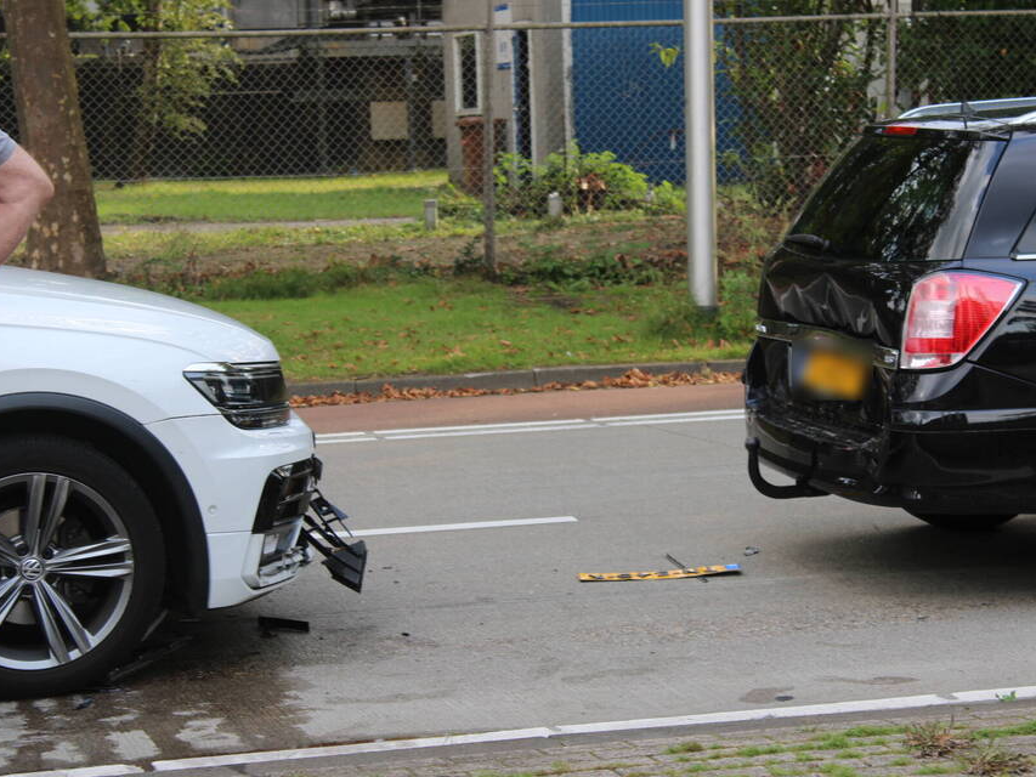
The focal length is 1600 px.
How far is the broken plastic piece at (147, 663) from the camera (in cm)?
547.7
